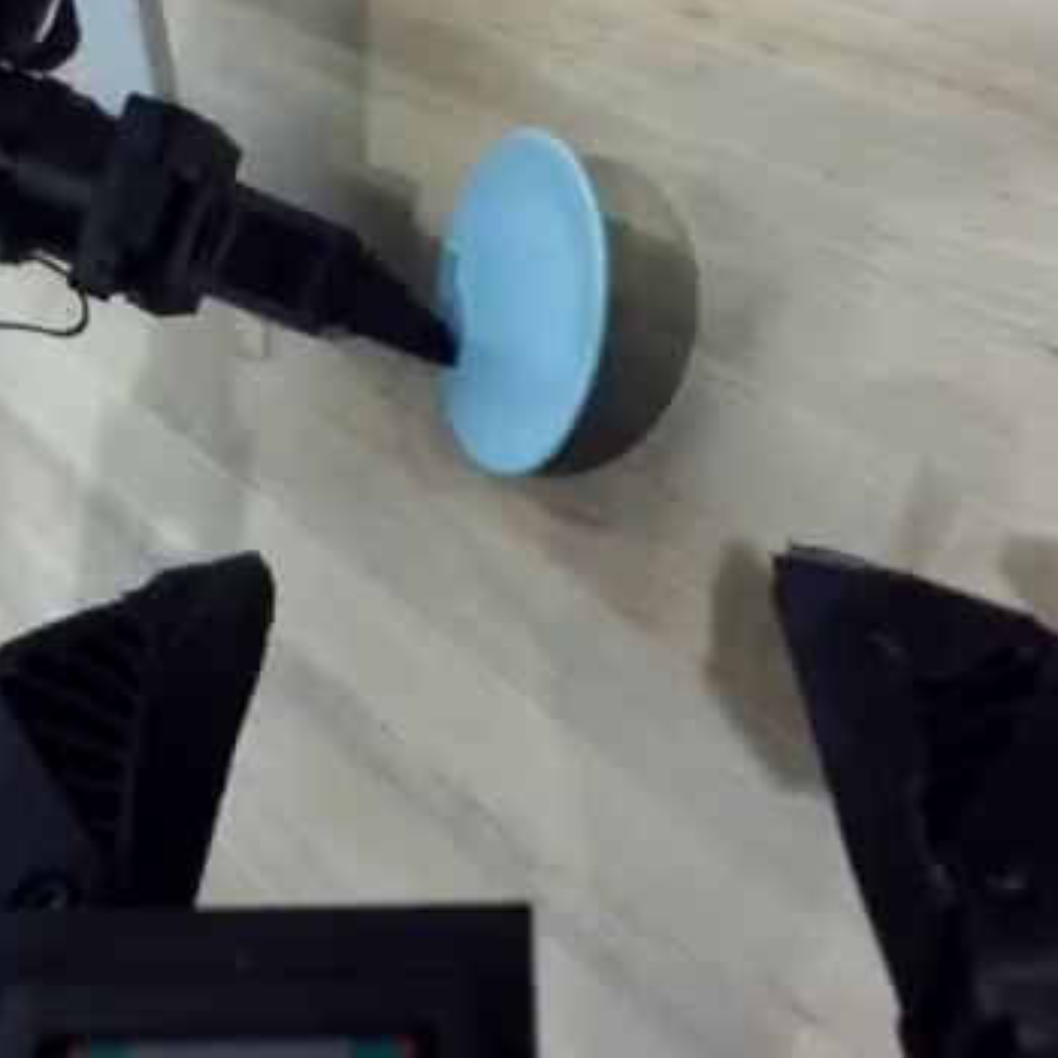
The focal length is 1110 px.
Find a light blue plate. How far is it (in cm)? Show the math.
Position in the image: (524, 246)
Edge pixels: (522, 134), (522, 473)
Size in the image = 473 - 134 = 339 px
Real size ≈ 11.3 cm
Distance from the camera = focal length * real size / size in the image = 1110 * 11.3 / 339 = 37.0 cm
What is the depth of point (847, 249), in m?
0.34
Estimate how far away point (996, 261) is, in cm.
31.9
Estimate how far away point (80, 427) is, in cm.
54.0
